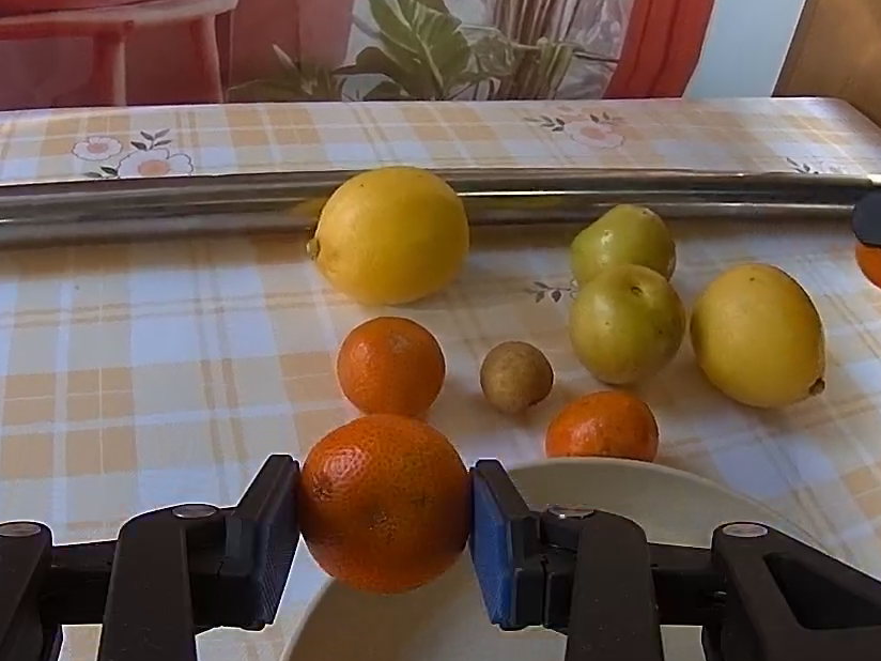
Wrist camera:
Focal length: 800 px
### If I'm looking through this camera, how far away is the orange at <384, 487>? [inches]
5.4 inches.

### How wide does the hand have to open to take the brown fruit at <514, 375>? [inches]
1.0 inches.

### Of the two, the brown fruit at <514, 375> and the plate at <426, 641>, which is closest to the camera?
The plate.

